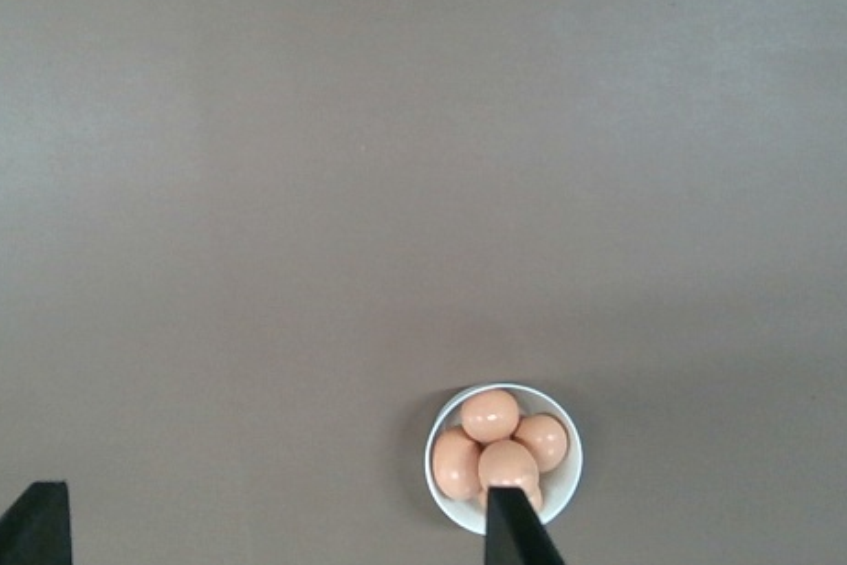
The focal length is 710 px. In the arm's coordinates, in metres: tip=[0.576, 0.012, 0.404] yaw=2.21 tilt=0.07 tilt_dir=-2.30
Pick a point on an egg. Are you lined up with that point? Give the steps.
Egg: at (492, 413)
Where the gripper would land: (319, 292)
Error right in the image ≈ 0.127 m
Error up in the image ≈ -0.086 m
Image right, in the arm's axes = (cos(yaw), sin(yaw)) = (cos(2.21), sin(2.21)) = (-0.597, 0.803)
Image up, in the arm's axes = (-sin(yaw), cos(yaw)) = (-0.803, -0.597)
Move = error right · image right + error up · image up = 0.127 · (-0.597, 0.803) + (-0.086) · (-0.803, -0.597) = (-0.007, 0.153) m
Goal = tip + move = (0.576, 0.012) + (-0.007, 0.153) = (0.569, 0.165) m
Distance to move = √((-0.007)² + 0.153²) = 0.153 m
Lined up (within 0.02 m)? 0.153 ≥ 0.02, so no
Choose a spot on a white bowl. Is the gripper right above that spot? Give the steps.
White bowl: at (560, 483)
Where the gripper would land: (319, 292)
Error right in the image ≈ 0.180 m
Error up in the image ≈ -0.143 m
Image right, in the arm's axes = (cos(yaw), sin(yaw)) = (cos(2.21), sin(2.21)) = (-0.597, 0.803)
Image up, in the arm's axes = (-sin(yaw), cos(yaw)) = (-0.803, -0.597)
Move = error right · image right + error up · image up = 0.180 · (-0.597, 0.803) + (-0.143) · (-0.803, -0.597) = (0.007, 0.230) m
Goal = tip + move = (0.576, 0.012) + (0.007, 0.230) = (0.583, 0.242) m
Distance to move = √(0.007² + 0.230²) = 0.230 m
Lined up (within 0.02 m)? 0.230 ≥ 0.02, so no
